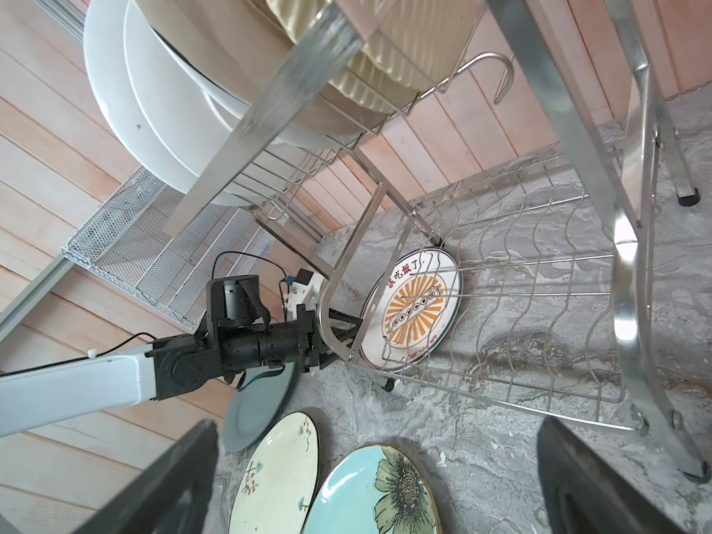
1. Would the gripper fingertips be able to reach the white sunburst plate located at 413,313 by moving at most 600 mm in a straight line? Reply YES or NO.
YES
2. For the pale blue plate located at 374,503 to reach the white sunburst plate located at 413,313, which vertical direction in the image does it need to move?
up
